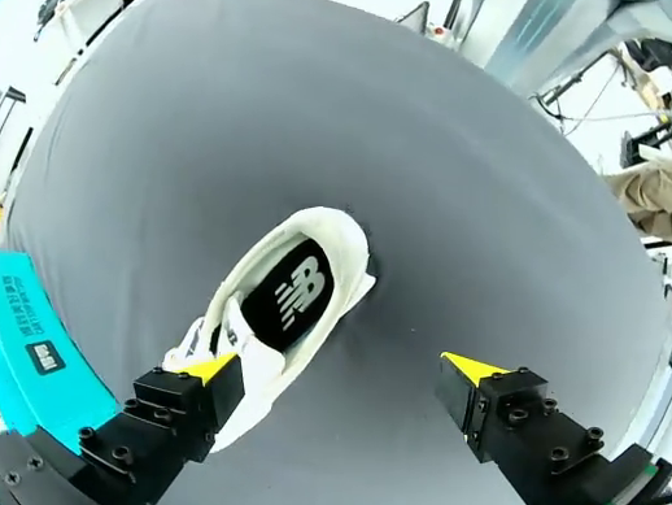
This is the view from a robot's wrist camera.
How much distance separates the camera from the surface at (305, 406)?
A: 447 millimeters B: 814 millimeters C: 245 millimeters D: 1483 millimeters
C: 245 millimeters
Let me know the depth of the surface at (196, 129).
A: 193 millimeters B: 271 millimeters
B: 271 millimeters
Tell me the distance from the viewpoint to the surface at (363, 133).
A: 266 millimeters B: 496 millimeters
A: 266 millimeters
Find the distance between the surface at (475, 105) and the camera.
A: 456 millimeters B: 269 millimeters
B: 269 millimeters
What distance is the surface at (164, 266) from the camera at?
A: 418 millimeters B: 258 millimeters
B: 258 millimeters
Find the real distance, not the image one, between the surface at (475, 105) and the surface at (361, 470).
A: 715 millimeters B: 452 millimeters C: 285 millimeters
B: 452 millimeters
